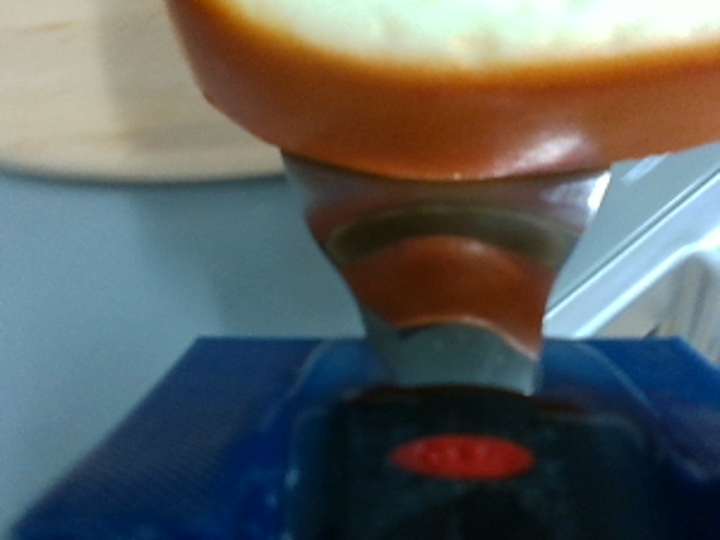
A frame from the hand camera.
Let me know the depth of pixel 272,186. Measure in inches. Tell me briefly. About 6.3 inches from the camera.
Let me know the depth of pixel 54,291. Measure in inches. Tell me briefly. About 6.0 inches from the camera.
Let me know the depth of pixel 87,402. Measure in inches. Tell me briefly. About 5.7 inches from the camera.
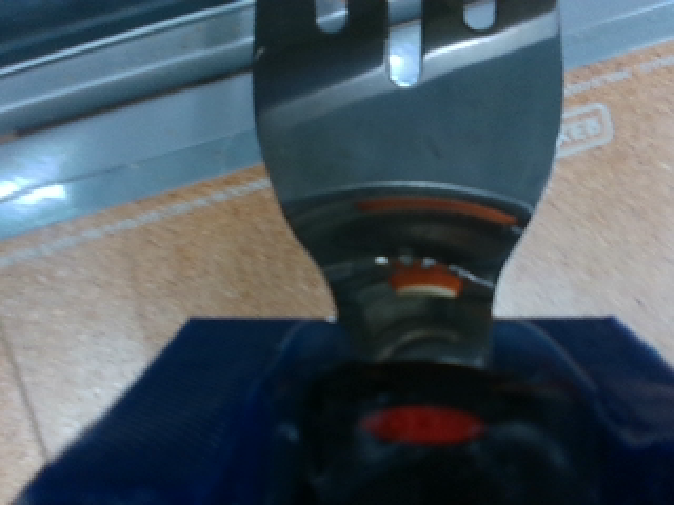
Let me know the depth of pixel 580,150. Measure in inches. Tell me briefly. About 9.5 inches from the camera.
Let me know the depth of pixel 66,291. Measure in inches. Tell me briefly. About 9.0 inches from the camera.
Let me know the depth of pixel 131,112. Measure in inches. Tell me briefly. About 6.3 inches from the camera.
